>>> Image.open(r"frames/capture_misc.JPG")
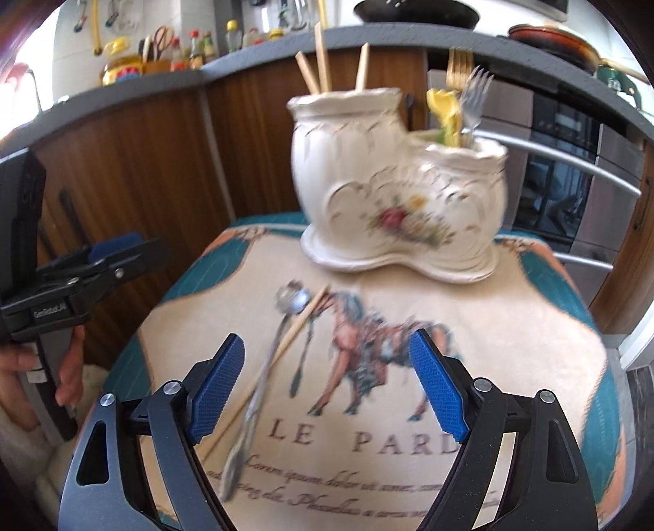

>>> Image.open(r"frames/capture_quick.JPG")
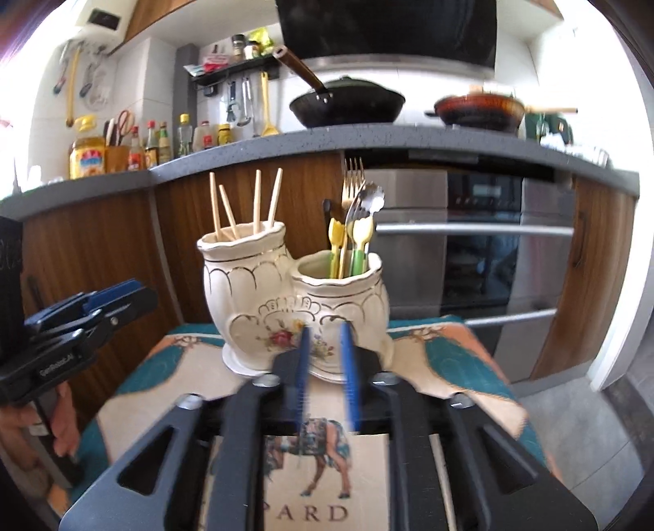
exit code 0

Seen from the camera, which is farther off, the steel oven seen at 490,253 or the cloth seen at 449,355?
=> the steel oven
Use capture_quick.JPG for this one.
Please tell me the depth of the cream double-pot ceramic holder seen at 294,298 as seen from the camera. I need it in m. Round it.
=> 0.21 metres
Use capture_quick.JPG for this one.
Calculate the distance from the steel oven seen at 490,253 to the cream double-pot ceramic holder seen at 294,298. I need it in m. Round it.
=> 0.46 metres
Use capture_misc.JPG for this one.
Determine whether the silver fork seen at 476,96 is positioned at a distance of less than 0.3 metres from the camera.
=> yes
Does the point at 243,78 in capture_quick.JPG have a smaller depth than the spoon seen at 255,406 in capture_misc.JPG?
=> no
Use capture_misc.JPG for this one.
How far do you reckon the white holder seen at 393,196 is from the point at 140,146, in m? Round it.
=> 0.46 metres
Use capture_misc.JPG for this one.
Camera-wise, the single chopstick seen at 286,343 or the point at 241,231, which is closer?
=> the single chopstick seen at 286,343
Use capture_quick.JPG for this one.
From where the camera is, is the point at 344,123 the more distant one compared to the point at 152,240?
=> yes
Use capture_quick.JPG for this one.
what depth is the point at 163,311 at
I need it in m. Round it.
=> 0.56 metres
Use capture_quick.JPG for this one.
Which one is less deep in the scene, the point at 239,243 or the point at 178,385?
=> the point at 239,243
